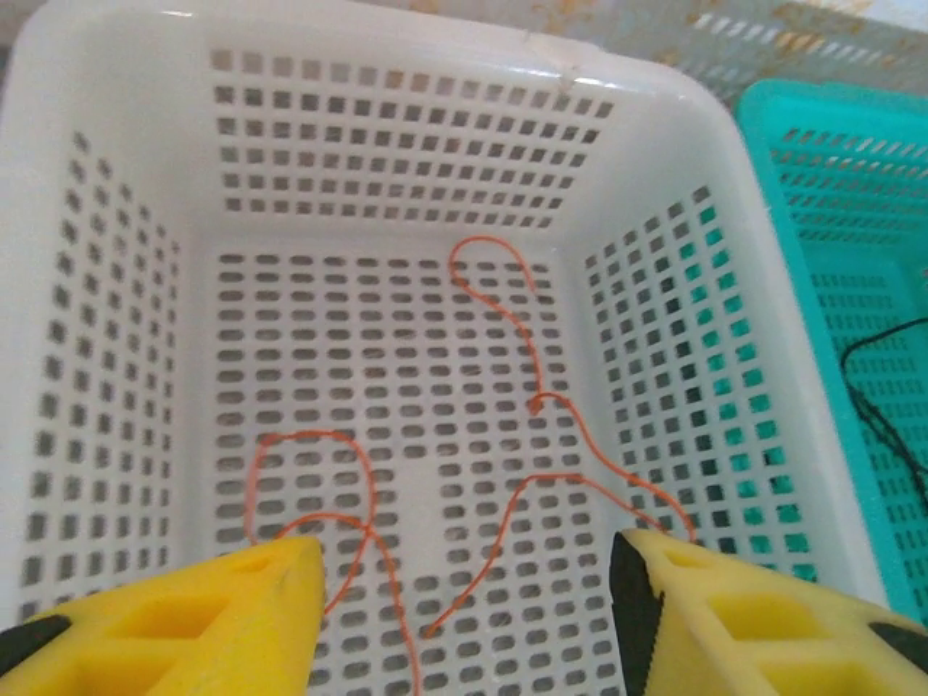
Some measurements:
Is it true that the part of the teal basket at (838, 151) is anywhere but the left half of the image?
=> yes
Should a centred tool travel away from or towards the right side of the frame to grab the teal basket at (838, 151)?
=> towards
